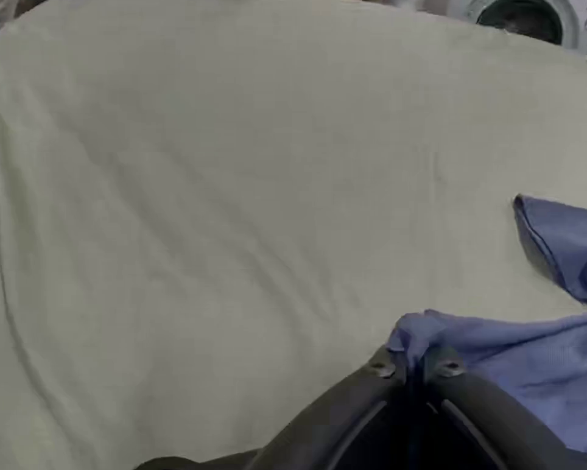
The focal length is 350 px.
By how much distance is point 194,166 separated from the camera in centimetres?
28.7

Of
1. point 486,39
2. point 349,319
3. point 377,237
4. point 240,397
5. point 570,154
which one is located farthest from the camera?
point 486,39

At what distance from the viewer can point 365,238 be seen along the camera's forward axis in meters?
0.243

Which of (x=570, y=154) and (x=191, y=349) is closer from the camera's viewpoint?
(x=191, y=349)

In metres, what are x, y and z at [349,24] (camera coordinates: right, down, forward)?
(0.079, -0.374, 0.538)

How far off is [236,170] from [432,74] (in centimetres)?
32.2

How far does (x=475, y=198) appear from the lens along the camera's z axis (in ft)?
0.877

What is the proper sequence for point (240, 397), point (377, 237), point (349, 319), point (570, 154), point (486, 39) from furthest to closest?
point (486, 39), point (570, 154), point (377, 237), point (349, 319), point (240, 397)

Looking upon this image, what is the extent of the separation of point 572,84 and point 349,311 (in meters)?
0.632

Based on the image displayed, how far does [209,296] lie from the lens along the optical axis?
0.216m

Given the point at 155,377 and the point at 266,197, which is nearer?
the point at 155,377

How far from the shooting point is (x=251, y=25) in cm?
50.4

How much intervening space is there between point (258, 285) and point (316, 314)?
0.040 meters

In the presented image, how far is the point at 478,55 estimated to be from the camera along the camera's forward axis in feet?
1.612

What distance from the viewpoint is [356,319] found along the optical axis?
20.5cm

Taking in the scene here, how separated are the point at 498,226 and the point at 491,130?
0.155m

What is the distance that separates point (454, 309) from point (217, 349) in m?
0.148

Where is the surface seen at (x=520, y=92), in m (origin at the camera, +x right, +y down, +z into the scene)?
(0.330, -0.214, 0.407)

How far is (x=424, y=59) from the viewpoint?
0.453 meters

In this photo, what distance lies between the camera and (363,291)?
0.217 m

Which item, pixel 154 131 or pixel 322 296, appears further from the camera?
pixel 154 131

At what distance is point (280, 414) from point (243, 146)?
217 mm

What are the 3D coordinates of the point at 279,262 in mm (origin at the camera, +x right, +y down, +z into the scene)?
(-9, 18, 231)
